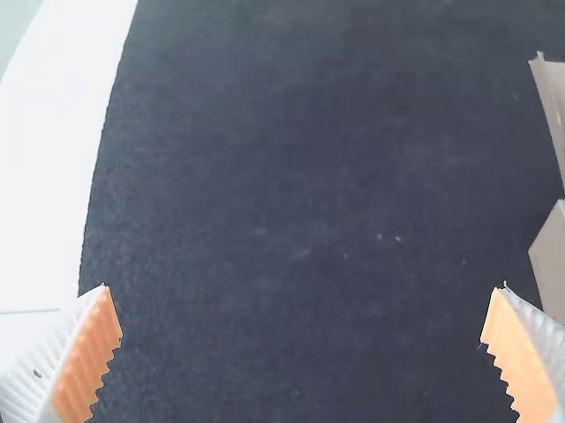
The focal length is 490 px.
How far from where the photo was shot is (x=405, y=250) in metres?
0.42

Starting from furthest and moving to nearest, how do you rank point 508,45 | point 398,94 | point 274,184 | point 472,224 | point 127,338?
point 508,45 → point 398,94 → point 274,184 → point 472,224 → point 127,338

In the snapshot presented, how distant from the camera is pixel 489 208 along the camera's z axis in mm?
434

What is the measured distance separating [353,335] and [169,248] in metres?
0.18

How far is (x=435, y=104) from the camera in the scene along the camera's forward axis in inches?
20.01

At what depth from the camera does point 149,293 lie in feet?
1.35

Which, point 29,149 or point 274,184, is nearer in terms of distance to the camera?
point 274,184

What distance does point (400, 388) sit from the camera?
1.167 feet

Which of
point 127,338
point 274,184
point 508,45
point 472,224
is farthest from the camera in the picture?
point 508,45

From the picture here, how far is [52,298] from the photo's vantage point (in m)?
0.43

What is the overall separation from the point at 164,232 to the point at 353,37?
0.34 m

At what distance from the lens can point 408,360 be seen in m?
0.37

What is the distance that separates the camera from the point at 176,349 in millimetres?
385

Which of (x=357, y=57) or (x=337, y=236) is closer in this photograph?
(x=337, y=236)

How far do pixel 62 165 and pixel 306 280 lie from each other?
1.102ft

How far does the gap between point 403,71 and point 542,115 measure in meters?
0.18

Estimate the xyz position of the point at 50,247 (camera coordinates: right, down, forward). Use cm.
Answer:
(-27.4, 2.9, 46.0)

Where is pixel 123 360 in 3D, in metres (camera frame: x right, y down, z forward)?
(-0.157, 0.122, 0.381)

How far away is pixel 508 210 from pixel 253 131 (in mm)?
273

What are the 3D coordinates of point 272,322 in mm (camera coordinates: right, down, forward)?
(-26, 84, 392)

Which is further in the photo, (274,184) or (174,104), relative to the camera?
(174,104)

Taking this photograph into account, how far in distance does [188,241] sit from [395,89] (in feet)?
0.92

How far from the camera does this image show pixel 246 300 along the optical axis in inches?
15.91
